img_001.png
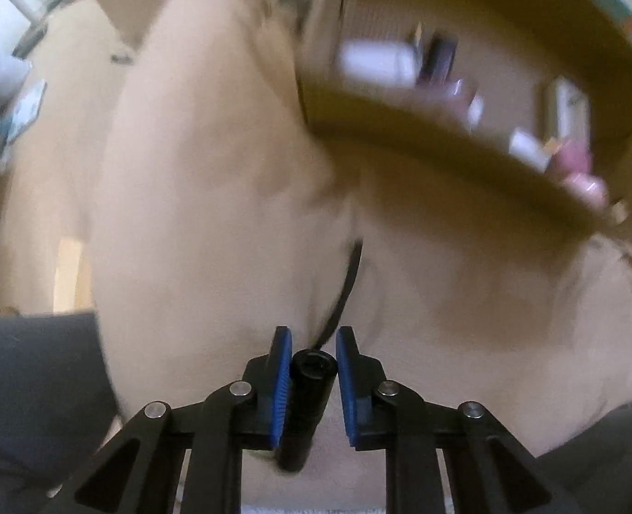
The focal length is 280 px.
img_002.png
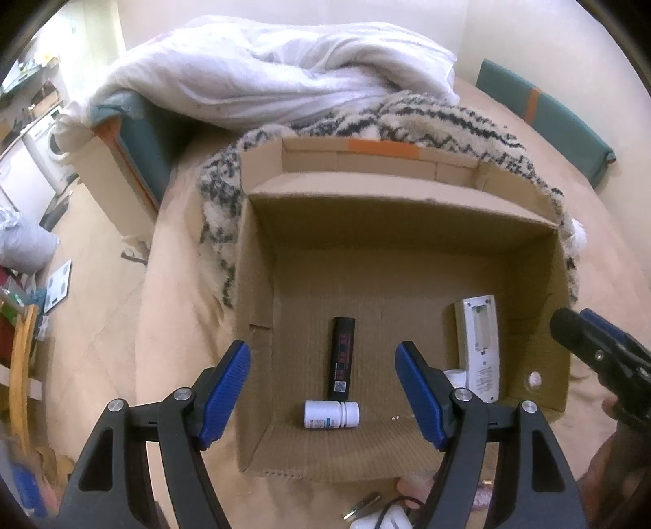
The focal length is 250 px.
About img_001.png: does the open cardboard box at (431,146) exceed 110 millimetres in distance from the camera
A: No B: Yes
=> B
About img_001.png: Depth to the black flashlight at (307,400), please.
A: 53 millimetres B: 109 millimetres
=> B
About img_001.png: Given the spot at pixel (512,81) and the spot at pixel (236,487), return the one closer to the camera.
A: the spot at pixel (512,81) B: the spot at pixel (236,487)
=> B
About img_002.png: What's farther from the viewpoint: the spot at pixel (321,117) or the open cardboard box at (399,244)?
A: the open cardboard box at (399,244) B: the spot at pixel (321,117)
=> B
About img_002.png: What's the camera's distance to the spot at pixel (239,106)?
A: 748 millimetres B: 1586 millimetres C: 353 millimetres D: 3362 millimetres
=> C
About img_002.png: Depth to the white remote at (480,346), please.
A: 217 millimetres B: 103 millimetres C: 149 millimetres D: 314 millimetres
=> A
